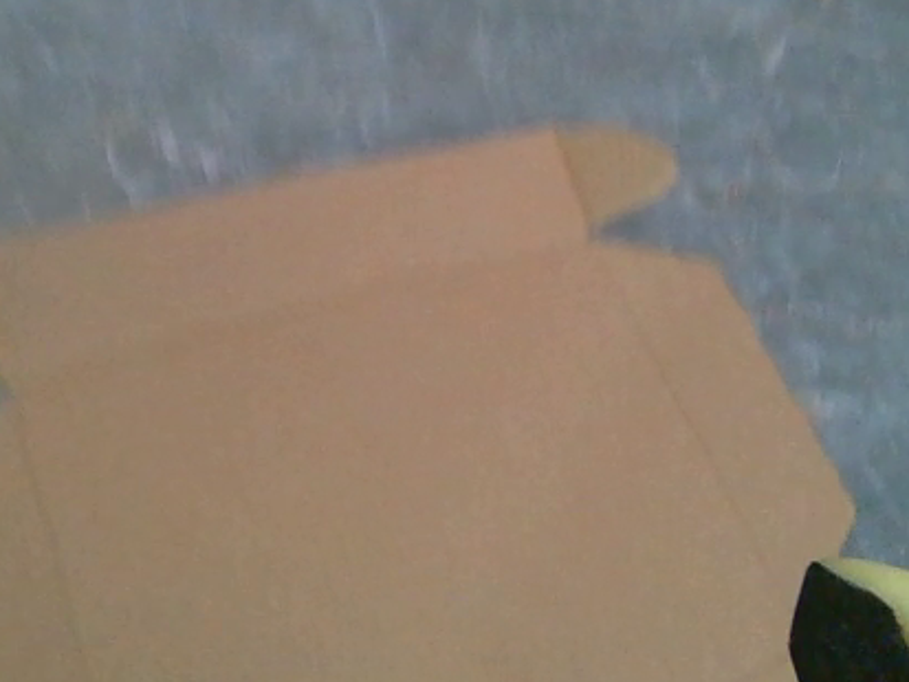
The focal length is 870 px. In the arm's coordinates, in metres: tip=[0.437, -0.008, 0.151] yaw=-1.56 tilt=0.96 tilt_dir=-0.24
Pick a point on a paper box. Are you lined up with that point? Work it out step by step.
Paper box: at (364, 416)
Where the gripper would land if lowered straight down: (189, 669)
Offset right in the image ≈ 0.045 m
Offset up in the image ≈ 0.067 m
Image right, in the arm's axes = (cos(yaw), sin(yaw)) = (cos(-1.56), sin(-1.56)) = (0.011, -1.000)
Image up, in the arm's axes = (-sin(yaw), cos(yaw)) = (1.000, 0.011)
Move = offset right × image right + offset up × image up = 0.045 × (0.011, -1.000) + 0.067 × (1.000, 0.011) = (0.067, -0.044) m
New position = tip + move = (0.437, -0.008) + (0.067, -0.044) = (0.504, -0.052) m
Length of the move = √(0.067² + (-0.044)²) = 0.080 m
Lined up (within 0.02 m)? 0.080 ≥ 0.02, so no
